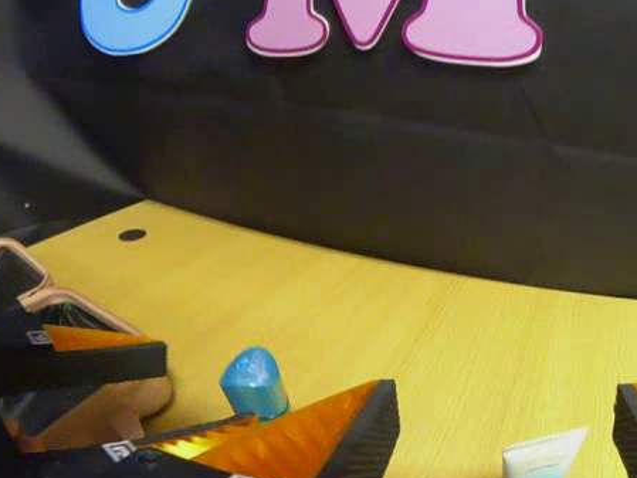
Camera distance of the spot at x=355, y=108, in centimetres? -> 55.0 centimetres
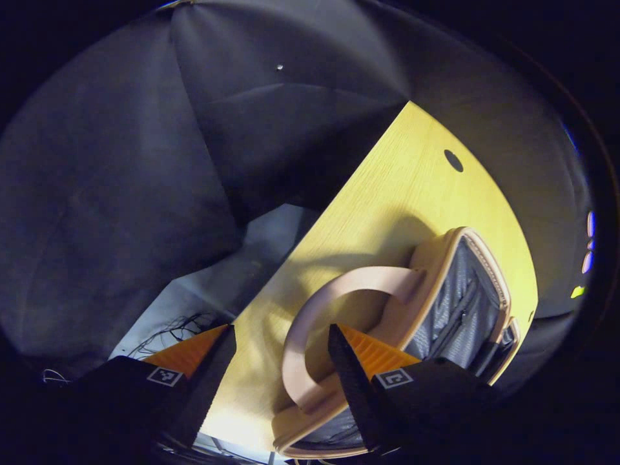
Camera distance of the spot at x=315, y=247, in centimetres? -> 19.5 centimetres
